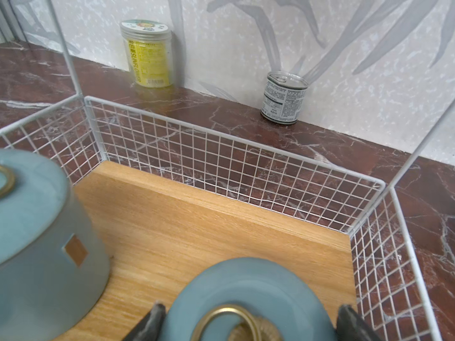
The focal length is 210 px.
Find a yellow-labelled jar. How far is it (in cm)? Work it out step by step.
Location: (148, 54)
Opposite edges: (126, 55), (172, 51)
Apparent size = √((172 − 126)² + (55 − 51)²) = 46 px
Physical size ≈ 8.0 cm
Distance = focal length × physical size / apparent size = 210 × 8.0 / 46 = 36.5 cm
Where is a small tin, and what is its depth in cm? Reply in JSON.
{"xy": [284, 99], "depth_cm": 36.6}
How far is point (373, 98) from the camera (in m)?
0.400
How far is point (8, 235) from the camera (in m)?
0.091
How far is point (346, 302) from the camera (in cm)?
18.6
